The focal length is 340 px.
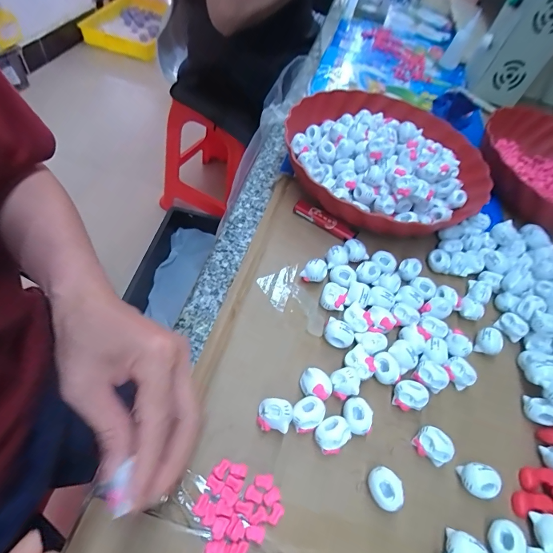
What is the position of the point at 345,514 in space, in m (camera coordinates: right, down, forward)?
(0.047, 0.162, 0.232)

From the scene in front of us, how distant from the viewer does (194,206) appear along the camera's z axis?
120.0cm

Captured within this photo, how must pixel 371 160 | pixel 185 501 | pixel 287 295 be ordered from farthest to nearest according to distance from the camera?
pixel 371 160, pixel 287 295, pixel 185 501

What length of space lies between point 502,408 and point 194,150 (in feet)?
4.505

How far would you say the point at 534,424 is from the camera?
0.287m

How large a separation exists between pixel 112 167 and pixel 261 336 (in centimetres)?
166.2

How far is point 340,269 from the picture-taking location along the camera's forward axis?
1.076 feet

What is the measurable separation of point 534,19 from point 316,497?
0.728 meters

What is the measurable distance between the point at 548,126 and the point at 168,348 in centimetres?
63.3

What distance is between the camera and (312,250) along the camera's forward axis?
0.356 metres

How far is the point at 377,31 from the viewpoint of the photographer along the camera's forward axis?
2.292 ft

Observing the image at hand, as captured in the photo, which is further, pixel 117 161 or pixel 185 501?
pixel 117 161

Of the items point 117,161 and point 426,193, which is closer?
point 426,193

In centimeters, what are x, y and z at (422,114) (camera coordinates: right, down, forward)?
(19.5, -21.5, 45.4)

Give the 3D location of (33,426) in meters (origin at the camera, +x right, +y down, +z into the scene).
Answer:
(-0.235, 0.145, 0.329)

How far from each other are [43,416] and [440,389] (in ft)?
1.223

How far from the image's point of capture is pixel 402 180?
1.123 ft

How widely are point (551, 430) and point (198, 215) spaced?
1.004m

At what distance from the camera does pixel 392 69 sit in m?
0.614

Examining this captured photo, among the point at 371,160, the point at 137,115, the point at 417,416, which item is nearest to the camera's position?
the point at 417,416

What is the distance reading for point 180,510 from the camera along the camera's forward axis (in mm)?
216

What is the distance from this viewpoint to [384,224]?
341mm

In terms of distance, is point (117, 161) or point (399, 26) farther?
point (117, 161)
